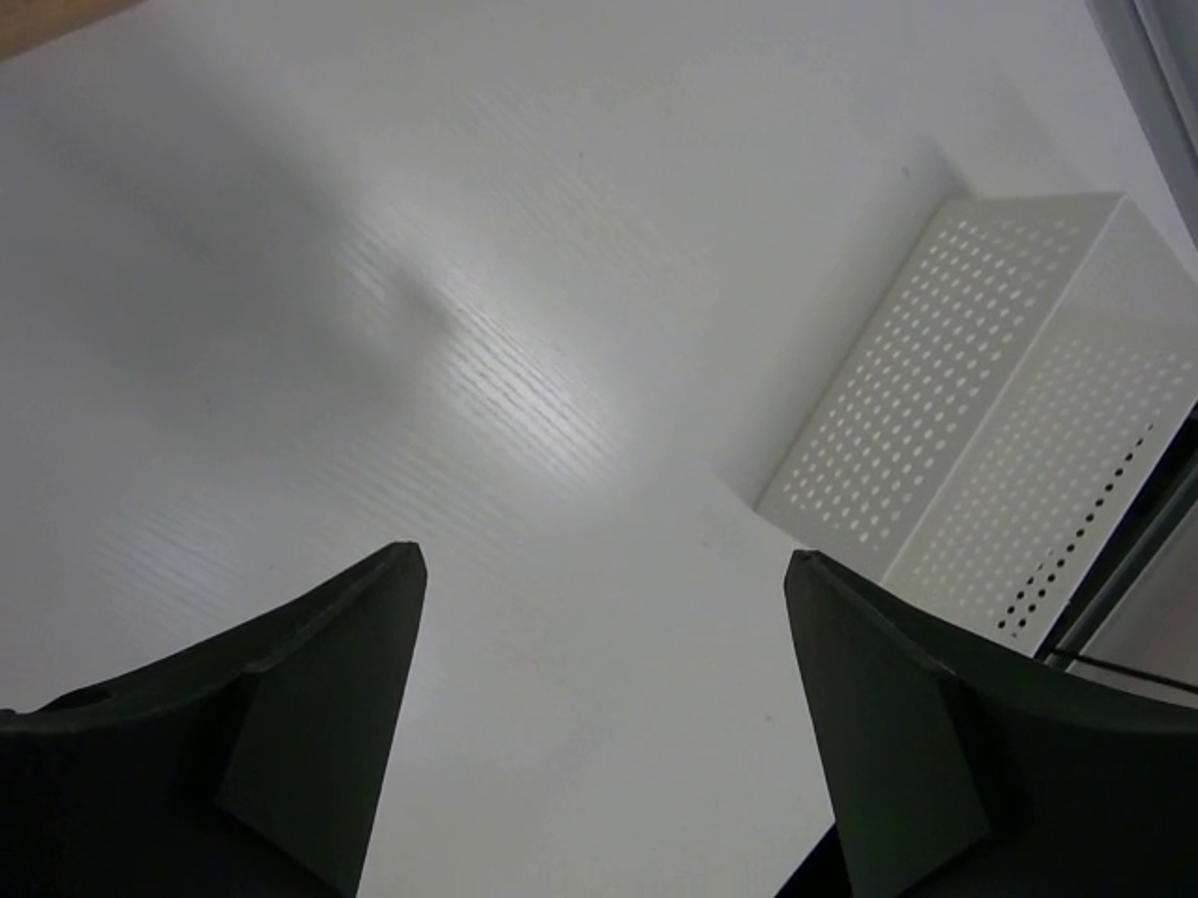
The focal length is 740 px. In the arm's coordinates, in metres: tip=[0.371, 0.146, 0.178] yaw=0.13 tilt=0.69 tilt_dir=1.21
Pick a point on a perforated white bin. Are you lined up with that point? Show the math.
Perforated white bin: pixel (1075, 335)
Where the gripper would land if lowered vertically: (442, 403)
Offset right in the picture ≈ 0.363 m
Offset up in the picture ≈ 0.018 m
Picture right, in the arm's axes = (cos(yaw), sin(yaw)) = (cos(0.13), sin(0.13)) = (0.992, 0.130)
Picture up, in the arm's axes = (-sin(yaw), cos(yaw)) = (-0.130, 0.992)
Move = offset right * picture right + offset up * picture up = 0.363 * (0.992, 0.130) + 0.018 * (-0.130, 0.992) = (0.358, 0.065) m
Target = tip + move = (0.371, 0.146) + (0.358, 0.065) = (0.729, 0.211) m
Length of the move = sqrt(0.358^2 + 0.065^2) = 0.364 m
Lined up (within 0.02 m)? 0.364 >= 0.02, so no
